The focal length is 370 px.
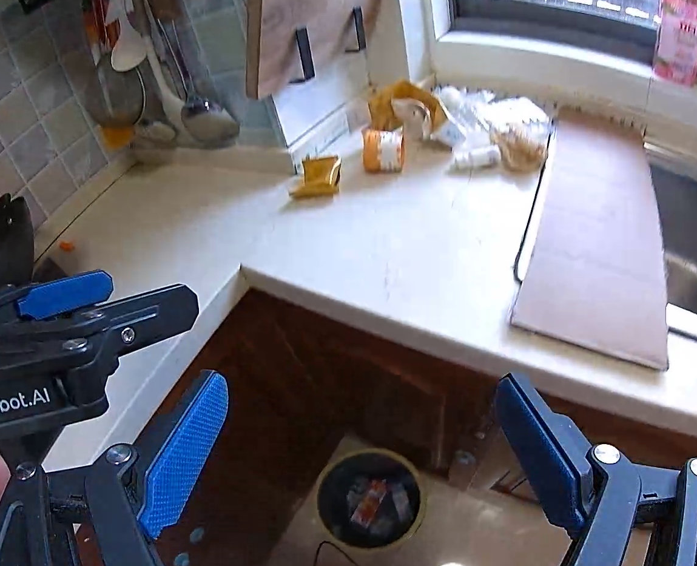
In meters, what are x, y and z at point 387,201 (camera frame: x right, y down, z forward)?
(0.056, -0.117, 0.529)

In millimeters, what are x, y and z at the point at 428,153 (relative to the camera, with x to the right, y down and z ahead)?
(132, -213, 586)

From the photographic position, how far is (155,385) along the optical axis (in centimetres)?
41.7

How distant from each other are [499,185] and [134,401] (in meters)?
0.575

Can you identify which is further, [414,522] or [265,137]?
[414,522]

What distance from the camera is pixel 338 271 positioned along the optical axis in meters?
0.459

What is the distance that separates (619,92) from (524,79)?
22.0 centimetres

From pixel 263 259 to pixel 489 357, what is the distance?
1.037 feet

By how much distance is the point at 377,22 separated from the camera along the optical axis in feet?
2.079

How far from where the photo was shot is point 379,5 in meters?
0.600

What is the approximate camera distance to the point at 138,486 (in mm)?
72

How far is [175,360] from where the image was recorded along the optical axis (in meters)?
0.439

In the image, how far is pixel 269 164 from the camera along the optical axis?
64.8 centimetres

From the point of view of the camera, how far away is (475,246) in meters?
0.441

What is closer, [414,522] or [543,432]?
[543,432]

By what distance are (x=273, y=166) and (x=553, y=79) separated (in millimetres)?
615
